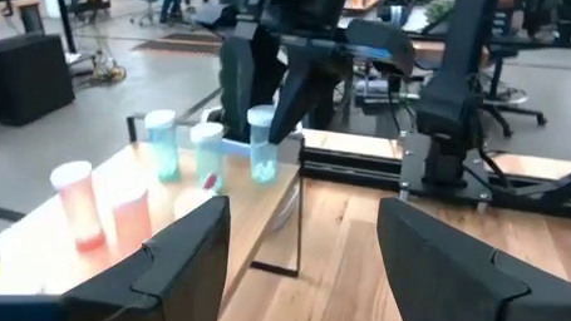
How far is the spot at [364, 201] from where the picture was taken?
23.9 in
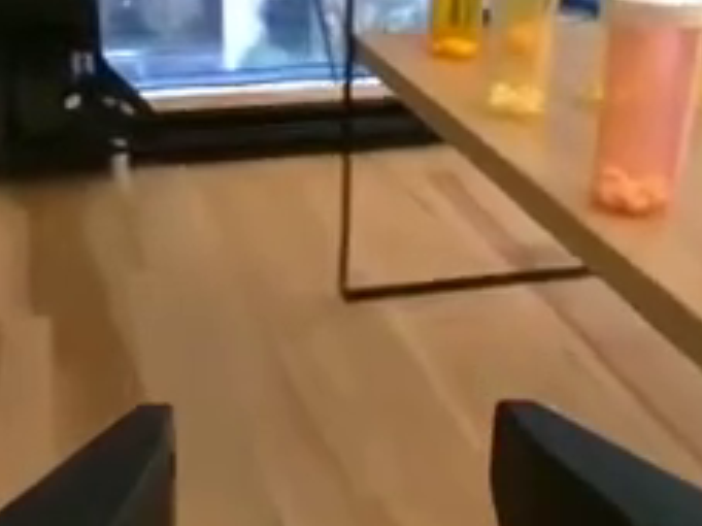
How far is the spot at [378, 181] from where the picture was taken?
28.7 in
